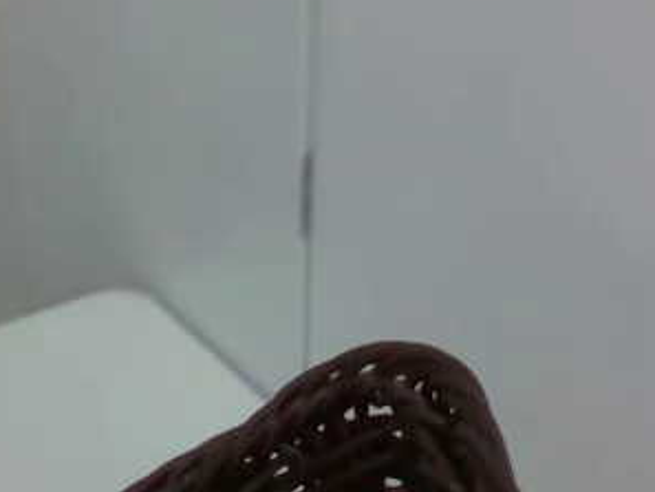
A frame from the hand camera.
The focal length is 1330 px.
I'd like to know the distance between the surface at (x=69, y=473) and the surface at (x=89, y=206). about 239 mm
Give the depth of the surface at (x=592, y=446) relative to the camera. about 517 mm
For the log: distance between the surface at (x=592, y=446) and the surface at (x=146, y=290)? about 377 mm
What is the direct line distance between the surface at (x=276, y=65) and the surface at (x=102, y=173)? about 239 mm
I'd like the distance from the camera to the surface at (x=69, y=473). about 671 mm
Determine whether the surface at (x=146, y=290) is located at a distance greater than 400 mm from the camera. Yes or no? yes
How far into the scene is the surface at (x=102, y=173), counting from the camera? about 829 mm
